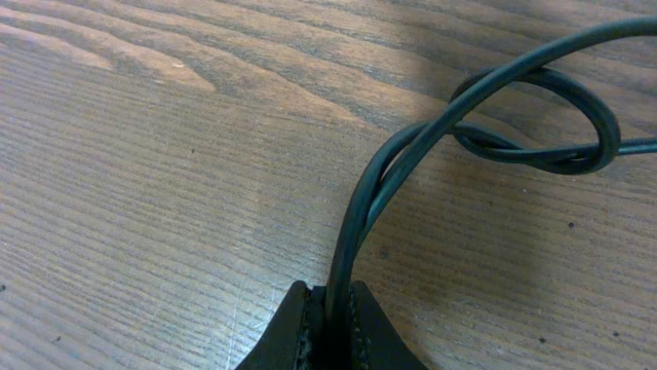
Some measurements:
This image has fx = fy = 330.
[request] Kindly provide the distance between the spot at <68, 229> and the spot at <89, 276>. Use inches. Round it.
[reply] approx. 1 inch
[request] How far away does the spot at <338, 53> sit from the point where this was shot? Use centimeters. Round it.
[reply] approx. 15 centimeters
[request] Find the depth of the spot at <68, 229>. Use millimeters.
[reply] approx. 157 millimeters
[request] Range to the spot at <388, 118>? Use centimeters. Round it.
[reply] approx. 14 centimeters
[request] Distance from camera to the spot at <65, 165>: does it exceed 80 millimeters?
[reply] yes
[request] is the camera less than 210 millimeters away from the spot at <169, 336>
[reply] yes
